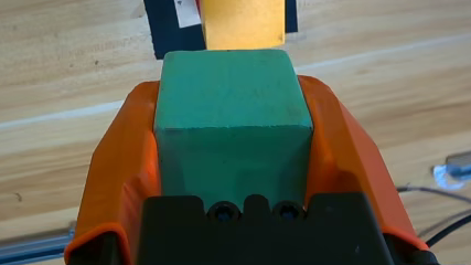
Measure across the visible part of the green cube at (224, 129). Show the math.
Actual span ~ 4.0 cm
Edges: (156, 131), (312, 127)
Span in the image = sqrt((312 - 156)**2 + (131 - 127)**2) = 156 px
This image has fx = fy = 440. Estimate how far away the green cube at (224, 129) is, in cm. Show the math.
Depth = focal length * actual span / span in the image = 440 * 4.0 / 156 = 11.3 cm
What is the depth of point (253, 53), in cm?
13.3
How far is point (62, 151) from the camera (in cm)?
33.6
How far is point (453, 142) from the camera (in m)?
0.364
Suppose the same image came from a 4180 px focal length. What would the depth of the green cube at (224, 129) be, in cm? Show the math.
Depth = focal length * actual span / span in the image = 4180 * 4.0 / 156 = 107.2 cm
